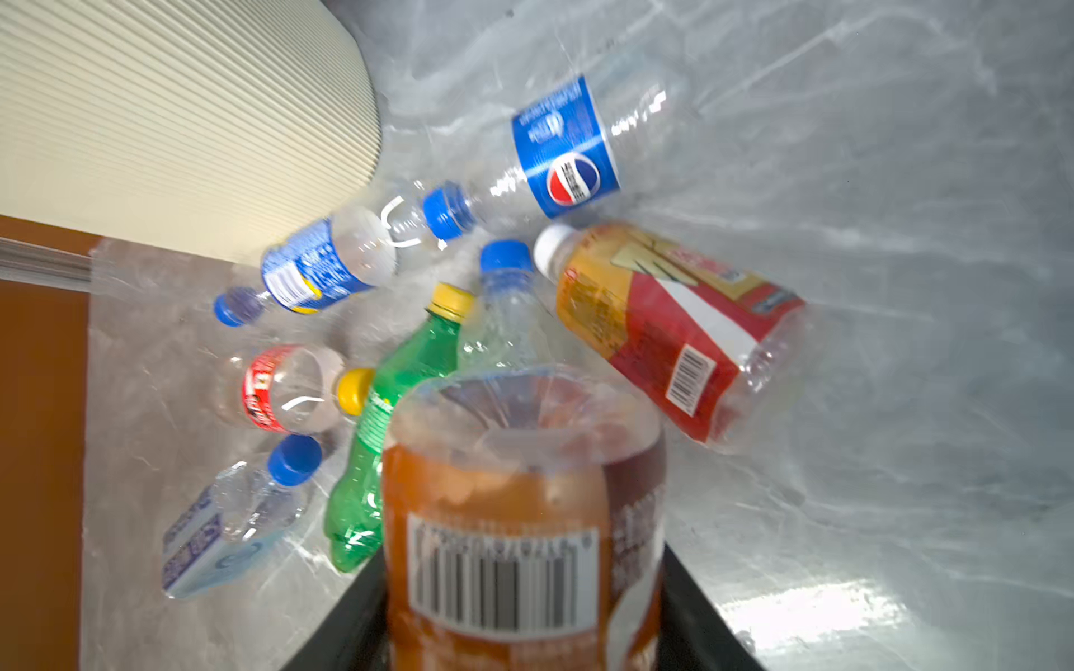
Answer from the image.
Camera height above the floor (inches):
8.4
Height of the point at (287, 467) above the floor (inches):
1.6
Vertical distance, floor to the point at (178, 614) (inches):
0.0
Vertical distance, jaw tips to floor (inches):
4.8
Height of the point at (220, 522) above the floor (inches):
2.2
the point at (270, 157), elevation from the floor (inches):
3.0
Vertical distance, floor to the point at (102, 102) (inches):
6.1
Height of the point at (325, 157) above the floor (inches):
1.7
